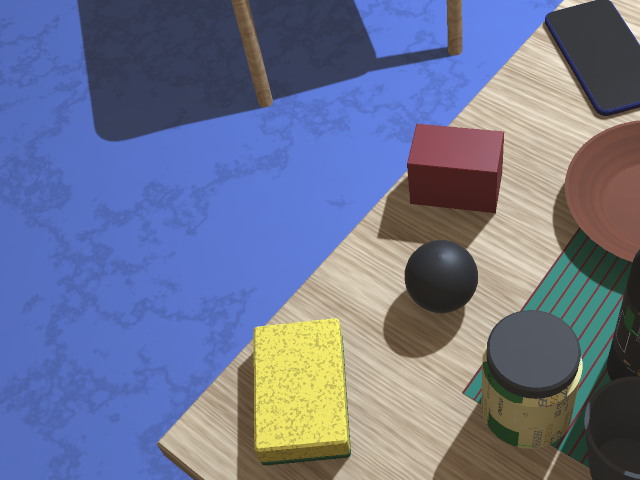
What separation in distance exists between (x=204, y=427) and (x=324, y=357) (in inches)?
4.45

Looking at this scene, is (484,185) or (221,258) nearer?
(484,185)

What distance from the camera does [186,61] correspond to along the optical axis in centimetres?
187.7

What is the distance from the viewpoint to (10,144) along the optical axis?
71.13 inches

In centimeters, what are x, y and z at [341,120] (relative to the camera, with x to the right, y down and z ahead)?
(4.0, -22.3, 173.0)

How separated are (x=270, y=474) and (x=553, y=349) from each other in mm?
239

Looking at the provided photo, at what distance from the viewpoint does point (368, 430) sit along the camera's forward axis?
0.726 meters

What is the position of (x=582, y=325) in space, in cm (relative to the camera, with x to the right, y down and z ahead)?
(21.3, 6.9, 75.3)

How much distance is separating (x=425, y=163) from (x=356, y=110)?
3.147 feet

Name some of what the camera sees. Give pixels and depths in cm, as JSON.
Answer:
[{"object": "sponge", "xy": [300, 393], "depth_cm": 71.8}, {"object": "ball", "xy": [441, 276], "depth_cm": 73.3}]

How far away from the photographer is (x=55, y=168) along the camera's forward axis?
1.754 metres

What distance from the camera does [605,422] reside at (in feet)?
2.196

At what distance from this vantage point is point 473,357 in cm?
75.0

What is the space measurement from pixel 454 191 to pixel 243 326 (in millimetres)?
748

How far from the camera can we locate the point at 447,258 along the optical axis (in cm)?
73.7

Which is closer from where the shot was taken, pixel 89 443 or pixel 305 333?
pixel 305 333

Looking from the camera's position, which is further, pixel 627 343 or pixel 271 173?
pixel 271 173

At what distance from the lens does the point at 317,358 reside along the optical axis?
28.89 inches
